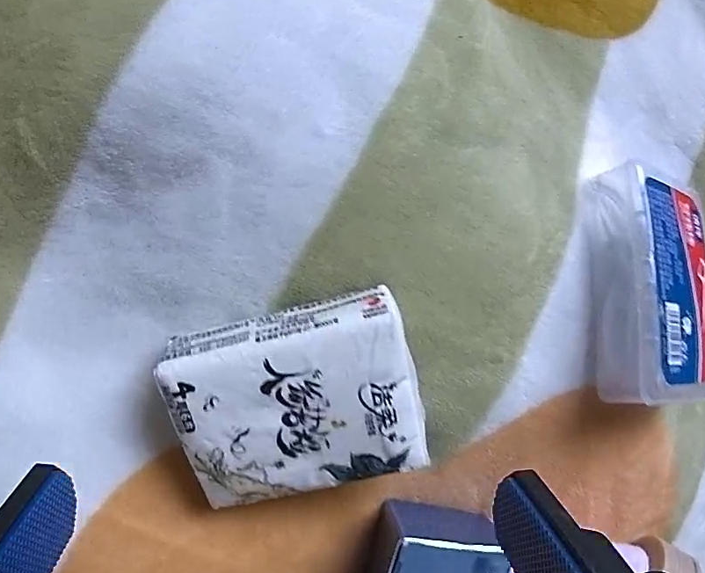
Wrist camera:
what is distance of point (646, 528) to the camera
Use centimetres. Round it. Don't use digits. Answer: Twenty centimetres
what is distance of the white tissue pack at (288, 402) to the camera
Use centimetres. Round it. Don't use digits. Answer: Thirteen centimetres
what is distance of the red-blue label at (654, 297) to the camera
Use centimetres. Round it. Don't use digits. Answer: Sixteen centimetres
what is distance of point (404, 421) to the camera
Use centimetres. Round it. Don't use digits. Answer: Fourteen centimetres
